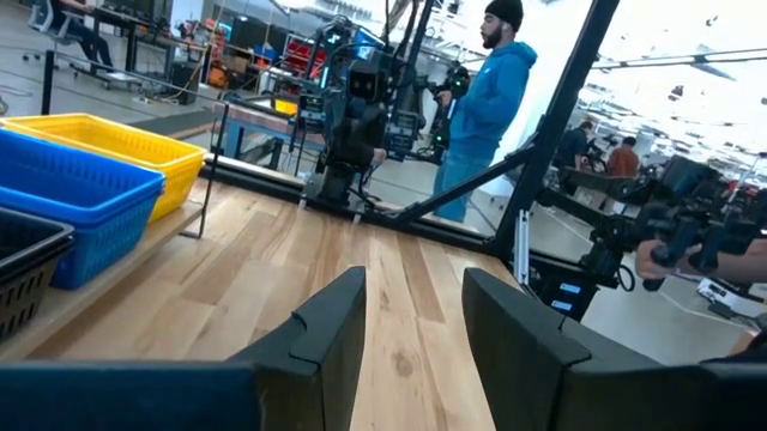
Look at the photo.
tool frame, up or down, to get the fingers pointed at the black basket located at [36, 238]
down
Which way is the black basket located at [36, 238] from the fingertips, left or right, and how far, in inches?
left by 9.0 in
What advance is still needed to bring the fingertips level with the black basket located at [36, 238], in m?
0.124 m
